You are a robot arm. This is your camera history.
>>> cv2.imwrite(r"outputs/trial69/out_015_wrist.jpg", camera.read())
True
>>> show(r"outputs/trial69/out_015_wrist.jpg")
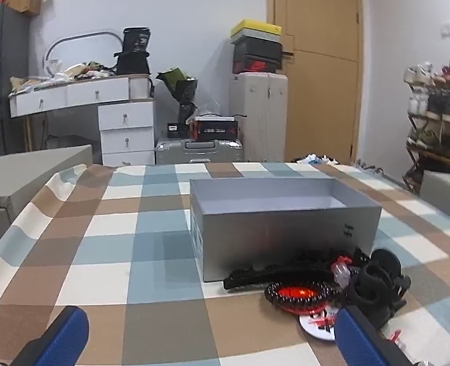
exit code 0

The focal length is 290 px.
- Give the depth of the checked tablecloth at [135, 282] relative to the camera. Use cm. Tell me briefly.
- Roughly 23.5 centimeters from the viewpoint.
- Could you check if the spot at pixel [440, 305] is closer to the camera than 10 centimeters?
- no
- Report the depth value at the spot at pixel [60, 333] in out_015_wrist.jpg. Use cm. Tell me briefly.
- Its depth is about 7.3 centimeters.
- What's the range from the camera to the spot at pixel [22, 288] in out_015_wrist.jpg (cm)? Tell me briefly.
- Approximately 20.7 centimeters.
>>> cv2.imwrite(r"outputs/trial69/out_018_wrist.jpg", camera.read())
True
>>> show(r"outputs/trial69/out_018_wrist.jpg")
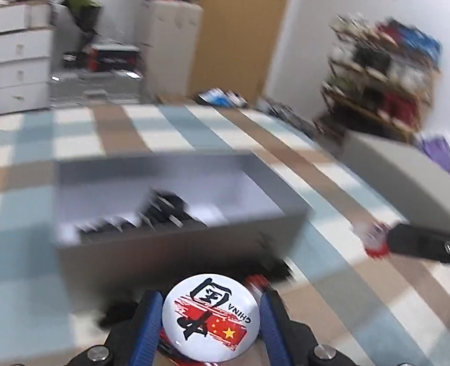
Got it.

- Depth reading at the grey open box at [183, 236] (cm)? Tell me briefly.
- It's roughly 16.6 centimeters from the lens.
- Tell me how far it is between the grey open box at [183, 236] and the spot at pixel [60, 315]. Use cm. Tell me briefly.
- Roughly 10.2 centimeters.
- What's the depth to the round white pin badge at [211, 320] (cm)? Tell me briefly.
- Roughly 11.0 centimeters.
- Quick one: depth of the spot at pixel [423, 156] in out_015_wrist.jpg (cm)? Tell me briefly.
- 160.5 centimeters, roughly.
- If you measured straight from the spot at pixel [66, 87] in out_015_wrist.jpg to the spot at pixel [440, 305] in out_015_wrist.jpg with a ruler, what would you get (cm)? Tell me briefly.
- Roughly 191.3 centimeters in a straight line.
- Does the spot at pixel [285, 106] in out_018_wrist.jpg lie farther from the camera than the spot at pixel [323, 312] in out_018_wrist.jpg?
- yes
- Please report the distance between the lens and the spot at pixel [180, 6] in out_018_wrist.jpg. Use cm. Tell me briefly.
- It's about 140.8 centimeters away.
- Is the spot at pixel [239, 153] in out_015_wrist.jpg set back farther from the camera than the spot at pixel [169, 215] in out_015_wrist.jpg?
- yes
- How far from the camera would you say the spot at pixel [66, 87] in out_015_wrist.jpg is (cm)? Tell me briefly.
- I'd say 152.5 centimeters.
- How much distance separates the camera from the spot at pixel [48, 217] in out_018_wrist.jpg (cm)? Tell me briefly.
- Around 23.1 centimeters.
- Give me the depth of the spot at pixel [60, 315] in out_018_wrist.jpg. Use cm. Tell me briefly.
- It's 15.4 centimeters away.
